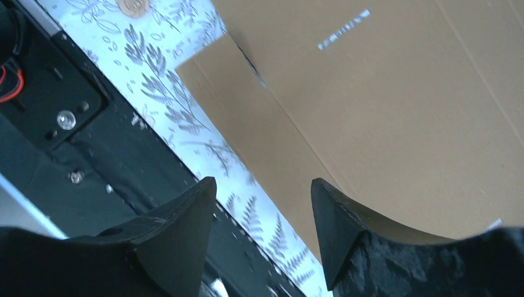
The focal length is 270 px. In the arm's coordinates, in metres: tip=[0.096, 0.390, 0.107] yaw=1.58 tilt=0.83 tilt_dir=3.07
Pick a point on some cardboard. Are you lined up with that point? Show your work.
Cardboard: pixel (382, 111)
Spot straight below the gripper: (255, 165)
Offset right in the picture ≈ 0.122 m
Offset up in the picture ≈ 0.050 m
Picture right, in the arm's axes = (cos(yaw), sin(yaw)) = (cos(1.58), sin(1.58)) = (-0.009, 1.000)
Picture up, in the arm's axes = (-sin(yaw), cos(yaw)) = (-1.000, -0.009)
Move = offset right * picture right + offset up * picture up = 0.122 * (-0.009, 1.000) + 0.050 * (-1.000, -0.009) = (-0.051, 0.122) m
Goal = tip + move = (0.096, 0.390) + (-0.051, 0.122) = (0.045, 0.512) m
Length of the move = sqrt((-0.051)^2 + 0.122^2) = 0.132 m
Lined up (within 0.02 m)? 0.132 >= 0.02, so no
